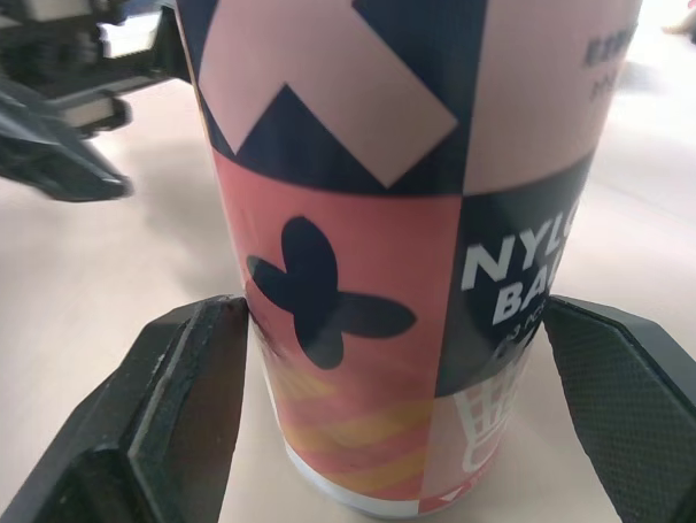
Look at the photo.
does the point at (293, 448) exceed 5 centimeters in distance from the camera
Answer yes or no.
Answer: Yes
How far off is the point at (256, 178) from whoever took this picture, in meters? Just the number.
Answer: 0.062
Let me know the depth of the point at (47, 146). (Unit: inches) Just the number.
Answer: 4.2
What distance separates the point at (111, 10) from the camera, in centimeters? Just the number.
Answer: 16.6
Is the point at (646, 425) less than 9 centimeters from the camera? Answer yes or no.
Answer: Yes
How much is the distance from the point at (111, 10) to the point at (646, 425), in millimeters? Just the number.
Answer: 201
